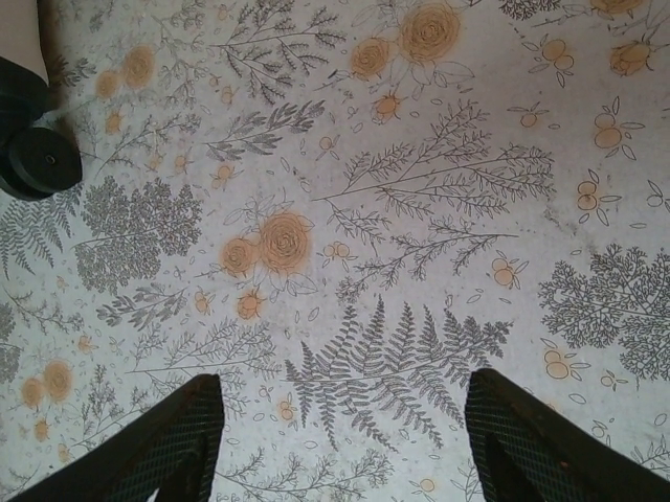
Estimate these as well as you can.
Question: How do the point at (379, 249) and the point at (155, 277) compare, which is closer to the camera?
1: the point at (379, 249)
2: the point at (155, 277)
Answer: 1

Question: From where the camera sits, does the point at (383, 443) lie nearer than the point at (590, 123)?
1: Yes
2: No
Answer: 2

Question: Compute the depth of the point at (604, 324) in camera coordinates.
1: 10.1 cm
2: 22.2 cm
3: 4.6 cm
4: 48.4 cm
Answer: 2

